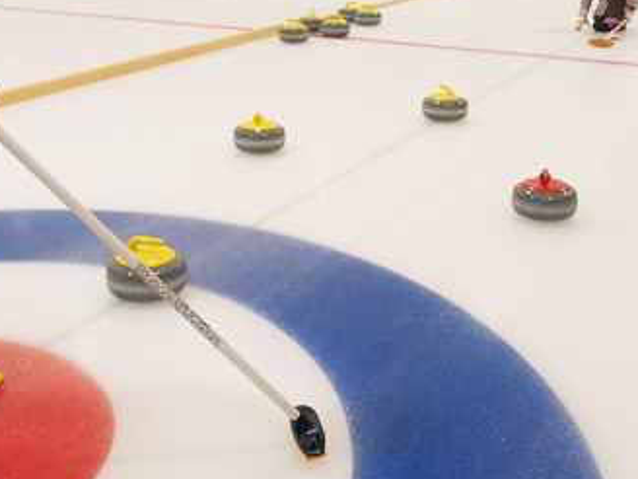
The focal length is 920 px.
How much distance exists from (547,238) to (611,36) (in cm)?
532

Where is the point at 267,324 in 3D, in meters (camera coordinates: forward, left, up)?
(3.18, 0.18, -0.29)

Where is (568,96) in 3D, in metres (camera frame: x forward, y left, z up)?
(6.39, -1.75, 1.00)

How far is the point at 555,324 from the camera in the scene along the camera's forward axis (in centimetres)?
323

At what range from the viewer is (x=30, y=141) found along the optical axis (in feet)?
17.1

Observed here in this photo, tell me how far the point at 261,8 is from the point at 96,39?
8.46ft

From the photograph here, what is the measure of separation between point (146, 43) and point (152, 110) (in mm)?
2280

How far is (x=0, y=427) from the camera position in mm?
2571

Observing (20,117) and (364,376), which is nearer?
(364,376)

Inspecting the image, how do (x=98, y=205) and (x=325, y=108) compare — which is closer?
(x=98, y=205)

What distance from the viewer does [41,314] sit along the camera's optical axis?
3261 mm

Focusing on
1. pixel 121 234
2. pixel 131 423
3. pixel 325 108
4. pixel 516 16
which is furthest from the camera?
pixel 516 16

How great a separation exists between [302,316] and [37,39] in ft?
19.2

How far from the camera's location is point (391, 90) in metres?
6.55

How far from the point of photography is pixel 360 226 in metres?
4.08

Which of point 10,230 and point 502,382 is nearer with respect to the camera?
point 502,382

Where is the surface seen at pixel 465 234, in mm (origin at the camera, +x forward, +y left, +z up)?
(3999, -636, 24)

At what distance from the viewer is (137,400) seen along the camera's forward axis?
8.96 feet

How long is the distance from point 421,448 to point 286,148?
9.62 ft

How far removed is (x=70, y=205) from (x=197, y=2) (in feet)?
28.8

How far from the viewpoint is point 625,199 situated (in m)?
4.44

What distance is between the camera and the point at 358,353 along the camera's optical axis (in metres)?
3.01

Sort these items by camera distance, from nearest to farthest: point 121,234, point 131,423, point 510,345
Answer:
1. point 131,423
2. point 510,345
3. point 121,234
